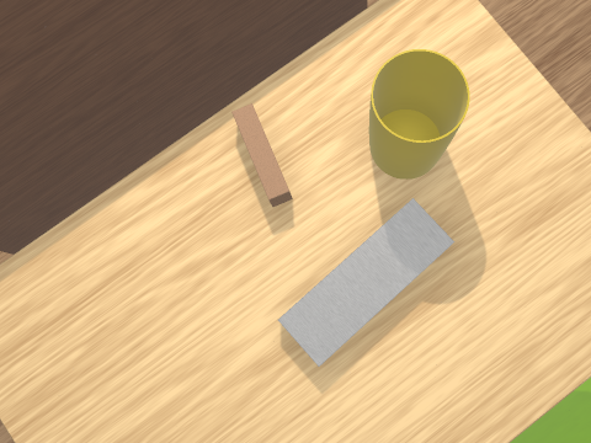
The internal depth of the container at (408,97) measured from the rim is 18.5 cm.
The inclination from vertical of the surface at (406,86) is 2 degrees.
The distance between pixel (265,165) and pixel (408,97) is 22.0 cm.
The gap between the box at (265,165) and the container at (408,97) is 12.7 cm.
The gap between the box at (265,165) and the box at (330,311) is 11.8 cm.
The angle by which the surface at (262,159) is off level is 0 degrees.
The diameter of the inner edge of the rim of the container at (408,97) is 11.0 cm.
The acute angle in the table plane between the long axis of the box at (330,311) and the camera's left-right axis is 41 degrees.
